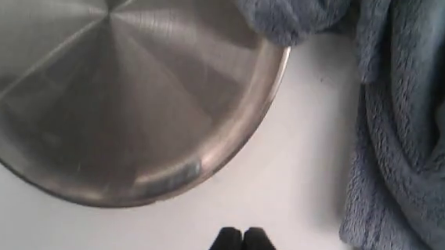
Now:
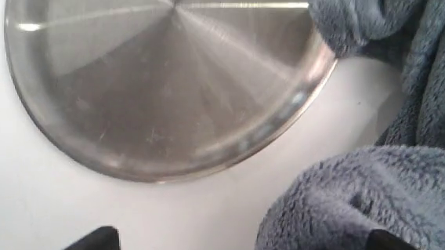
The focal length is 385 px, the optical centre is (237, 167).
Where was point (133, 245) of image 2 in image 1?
out of view
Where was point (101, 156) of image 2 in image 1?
[85, 187]
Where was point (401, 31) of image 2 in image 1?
[348, 14]
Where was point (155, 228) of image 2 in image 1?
[157, 240]
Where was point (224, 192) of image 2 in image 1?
[211, 196]
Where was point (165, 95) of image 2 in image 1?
[127, 113]
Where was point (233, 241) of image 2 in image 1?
hidden
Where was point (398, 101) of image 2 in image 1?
[359, 74]
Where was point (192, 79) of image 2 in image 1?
[149, 92]
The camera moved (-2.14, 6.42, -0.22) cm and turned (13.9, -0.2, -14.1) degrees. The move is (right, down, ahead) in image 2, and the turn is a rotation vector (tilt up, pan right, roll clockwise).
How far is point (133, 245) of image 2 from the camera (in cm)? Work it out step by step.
In image 1: out of view, so can't triangulate
Depth by eye ≈ 27.9 cm
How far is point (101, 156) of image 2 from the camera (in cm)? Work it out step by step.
In image 1: (85, 187)
Lens distortion: small
Without the rotation = (85, 187) rotated by (-13.9, 0.2, 14.1) degrees = (70, 243)
Shift in y = 243 − 156 = 87 px
Pixels from centre = 243 − 167 = 76 px
Depth = (focal length × move down − pixels from centre × move ahead) / shift = (385 × 6.42 − 76 × (-0.22)) / 87 = (2471.7 − (-16.72)) / 87 = 2488.42 / 87 = 28.6 cm
